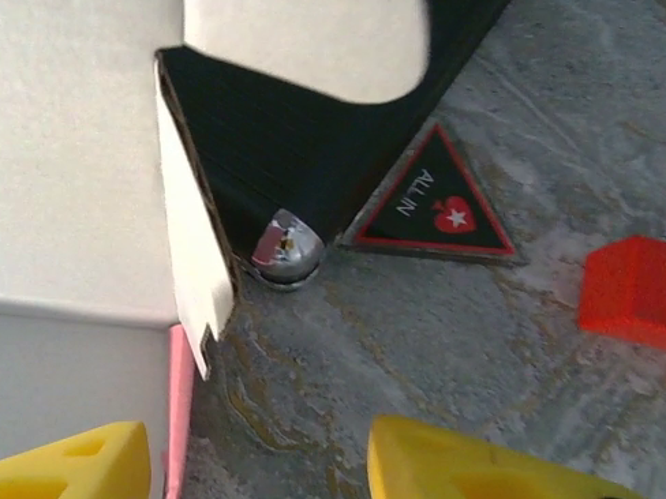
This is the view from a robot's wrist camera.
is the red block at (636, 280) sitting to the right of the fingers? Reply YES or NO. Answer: YES.
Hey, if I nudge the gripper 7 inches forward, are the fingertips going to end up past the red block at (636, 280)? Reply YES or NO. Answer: YES.
